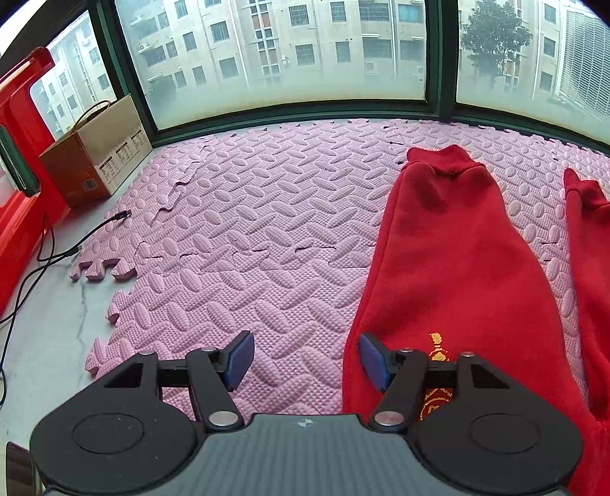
- Distance of the spot at (373, 278) from the lens? Tell me briefly.
- Around 19.2 centimetres.
- Distance, the spot at (243, 56) to the spot at (77, 361)? Tell me briefly.
- approx 51.8 centimetres
- Which is nearer to the camera, would you say: the spot at (350, 295) or the spot at (243, 56)? Answer in a sentence.
- The spot at (350, 295) is nearer the lens.
- Looking at this photo, what's the depth of the spot at (278, 52)? Tell me briefly.
- Roughly 38.5 centimetres.
- Checking: how far is the spot at (77, 361) from my camera right now? Tell me briefly.
- Roughly 19.3 centimetres from the viewpoint.
